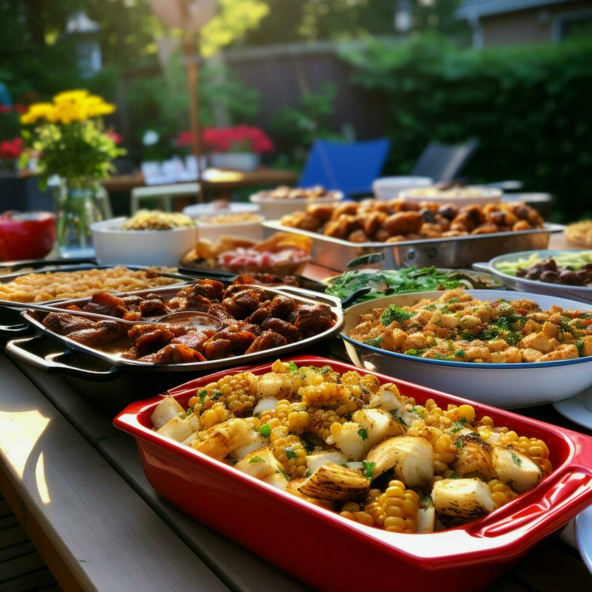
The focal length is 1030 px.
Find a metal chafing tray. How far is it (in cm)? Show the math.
Pixel: (419, 249)
Opposite edges: (267, 234), (562, 229)
Size in pixels = √((562 − 267)² + (234 − 229)²) = 295 px
Real size ≈ 53.2 cm
Distance from the camera = focal length × real size / size in pixels = 1030 × 53.2 / 295 = 185.7 cm
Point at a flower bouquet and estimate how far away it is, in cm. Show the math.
Pixel: (72, 159)
Opposite edges: (67, 91), (80, 253)
Size in pixels = √((80 − 67)² + (253 − 91)²) = 163 px
Real size ≈ 34.5 cm
Distance from the camera = focal length × real size / size in pixels = 1030 × 34.5 / 163 = 218.0 cm
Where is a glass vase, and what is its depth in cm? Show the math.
Pixel: (76, 218)
Opposite edges: (74, 257), (77, 183)
Size in pixels = √((77 − 74)² + (257 − 183)²) = 74 px
Real size ≈ 15.7 cm
Distance from the camera = focal length × real size / size in pixels = 1030 × 15.7 / 74 = 218.5 cm
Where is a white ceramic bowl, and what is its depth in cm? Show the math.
Pixel: (140, 244)
Opposite edges: (93, 243), (194, 245)
Size in pixels = √((194 − 93)² + (245 − 243)²) = 101 px
Real size ≈ 18.8 cm
Distance from the camera = focal length × real size / size in pixels = 1030 × 18.8 / 101 = 191.7 cm
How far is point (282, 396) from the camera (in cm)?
122.2
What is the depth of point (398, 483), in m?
1.095
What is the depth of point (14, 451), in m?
1.299
